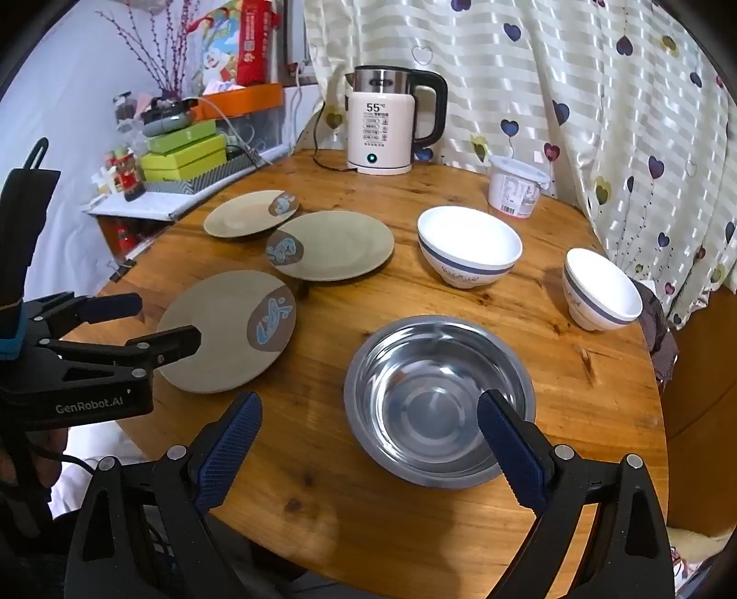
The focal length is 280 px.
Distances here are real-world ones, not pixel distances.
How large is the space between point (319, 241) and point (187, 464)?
1.011 ft

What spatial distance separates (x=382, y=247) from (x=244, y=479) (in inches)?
10.67

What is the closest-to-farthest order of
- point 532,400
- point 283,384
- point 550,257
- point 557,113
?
point 532,400, point 283,384, point 550,257, point 557,113

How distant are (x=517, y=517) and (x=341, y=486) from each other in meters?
0.128

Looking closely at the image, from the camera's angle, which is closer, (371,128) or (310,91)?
(371,128)

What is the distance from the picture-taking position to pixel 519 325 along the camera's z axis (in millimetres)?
265

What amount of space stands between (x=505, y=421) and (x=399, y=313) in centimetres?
19.2

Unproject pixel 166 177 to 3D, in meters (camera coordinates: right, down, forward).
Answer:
(-0.502, -0.337, 0.512)

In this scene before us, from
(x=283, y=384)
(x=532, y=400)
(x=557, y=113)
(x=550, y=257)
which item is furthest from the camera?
(x=557, y=113)

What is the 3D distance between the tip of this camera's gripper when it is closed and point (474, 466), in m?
0.088

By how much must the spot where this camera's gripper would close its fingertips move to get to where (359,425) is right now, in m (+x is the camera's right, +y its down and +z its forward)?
(-0.006, 0.029, 0.025)

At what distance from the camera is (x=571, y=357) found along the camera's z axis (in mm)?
235

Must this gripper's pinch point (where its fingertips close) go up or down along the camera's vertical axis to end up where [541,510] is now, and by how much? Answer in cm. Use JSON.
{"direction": "down", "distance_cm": 1.7}

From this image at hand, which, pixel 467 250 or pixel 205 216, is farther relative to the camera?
pixel 205 216

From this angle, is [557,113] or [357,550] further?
[557,113]

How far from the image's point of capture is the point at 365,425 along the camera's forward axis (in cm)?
15.6

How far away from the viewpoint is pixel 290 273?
279 millimetres

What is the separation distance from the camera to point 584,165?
0.429m

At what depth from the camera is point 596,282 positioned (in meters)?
0.262

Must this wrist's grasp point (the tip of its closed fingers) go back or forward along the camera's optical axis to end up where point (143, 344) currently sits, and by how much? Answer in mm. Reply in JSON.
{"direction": "back", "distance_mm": 20}

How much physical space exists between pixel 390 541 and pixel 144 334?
309 millimetres

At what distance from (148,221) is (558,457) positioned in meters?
1.262

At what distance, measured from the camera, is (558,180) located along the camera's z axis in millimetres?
562

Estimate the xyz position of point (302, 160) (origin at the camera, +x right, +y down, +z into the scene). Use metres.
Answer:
(-0.165, -0.385, 0.627)

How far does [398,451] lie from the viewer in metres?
0.169

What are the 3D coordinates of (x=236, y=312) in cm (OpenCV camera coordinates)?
(-13.1, 0.0, 26.3)

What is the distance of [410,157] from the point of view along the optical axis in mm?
547
